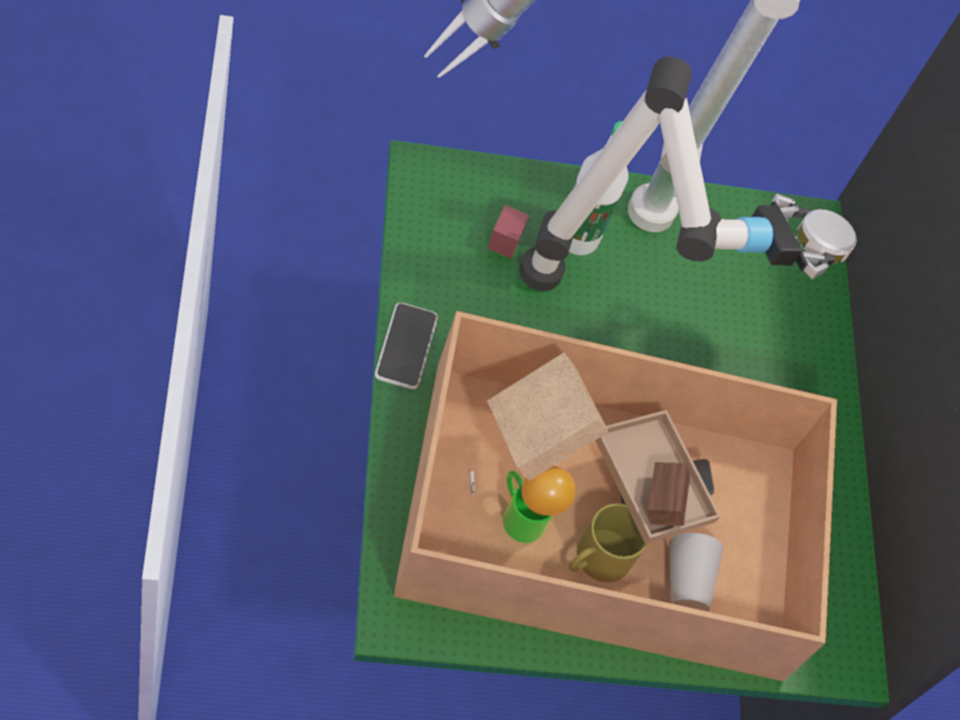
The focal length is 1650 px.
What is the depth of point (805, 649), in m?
2.367
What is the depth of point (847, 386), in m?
2.763
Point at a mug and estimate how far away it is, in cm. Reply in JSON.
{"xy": [522, 515], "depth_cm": 244.4}
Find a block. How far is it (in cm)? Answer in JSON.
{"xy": [508, 231], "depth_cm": 271.9}
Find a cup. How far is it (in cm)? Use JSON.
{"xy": [694, 569], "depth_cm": 245.7}
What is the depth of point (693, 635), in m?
2.385
